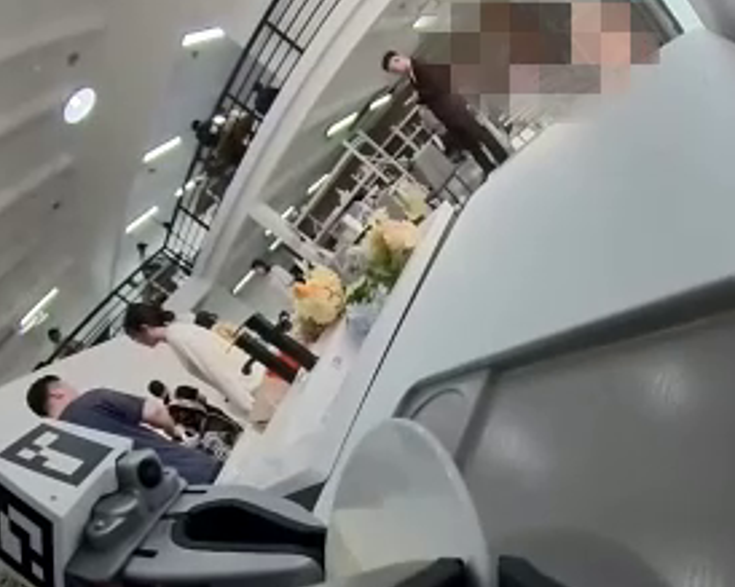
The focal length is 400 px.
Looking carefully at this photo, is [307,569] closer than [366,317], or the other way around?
[307,569]

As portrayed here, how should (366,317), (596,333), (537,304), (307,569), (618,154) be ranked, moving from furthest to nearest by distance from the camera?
(366,317) > (618,154) > (537,304) > (596,333) > (307,569)

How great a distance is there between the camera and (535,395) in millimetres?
239

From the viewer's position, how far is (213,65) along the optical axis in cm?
514.7

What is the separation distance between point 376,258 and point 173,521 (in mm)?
775

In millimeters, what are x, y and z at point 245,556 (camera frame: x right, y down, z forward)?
(-68, 128, 181)

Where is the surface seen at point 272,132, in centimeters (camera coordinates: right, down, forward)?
(-123.0, -201.4, 516.0)

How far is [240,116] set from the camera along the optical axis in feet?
17.51

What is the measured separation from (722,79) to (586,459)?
0.51 meters

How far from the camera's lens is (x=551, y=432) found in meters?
0.20

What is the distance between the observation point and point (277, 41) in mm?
4807

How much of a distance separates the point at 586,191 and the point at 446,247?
0.36m

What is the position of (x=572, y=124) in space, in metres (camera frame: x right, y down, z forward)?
(0.393, -0.357, 0.731)

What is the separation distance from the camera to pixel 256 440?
1007 mm

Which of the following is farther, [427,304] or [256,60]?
[256,60]

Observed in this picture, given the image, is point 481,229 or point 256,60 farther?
point 256,60

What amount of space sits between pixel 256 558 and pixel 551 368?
0.21 m

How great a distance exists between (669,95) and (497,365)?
0.49m

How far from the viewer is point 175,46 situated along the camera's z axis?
4.72 metres

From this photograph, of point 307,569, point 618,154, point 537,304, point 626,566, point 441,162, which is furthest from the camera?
point 441,162

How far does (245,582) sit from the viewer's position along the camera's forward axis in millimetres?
168

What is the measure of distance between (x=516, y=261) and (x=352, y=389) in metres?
0.31

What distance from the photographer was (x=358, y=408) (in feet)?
1.84
